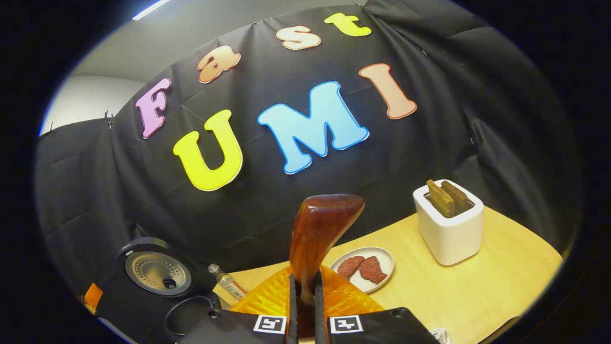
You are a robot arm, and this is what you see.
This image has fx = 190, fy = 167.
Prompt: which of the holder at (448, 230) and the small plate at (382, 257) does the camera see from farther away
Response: The small plate.

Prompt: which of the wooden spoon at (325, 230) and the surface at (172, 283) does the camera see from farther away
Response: The surface at (172, 283).

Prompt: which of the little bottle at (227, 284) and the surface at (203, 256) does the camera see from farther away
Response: The surface at (203, 256).

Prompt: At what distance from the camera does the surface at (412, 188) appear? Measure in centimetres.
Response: About 72.7 cm.

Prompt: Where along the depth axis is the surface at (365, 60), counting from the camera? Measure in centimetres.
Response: About 68.3 cm.

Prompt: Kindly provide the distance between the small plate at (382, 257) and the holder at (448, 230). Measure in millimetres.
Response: About 244 mm.

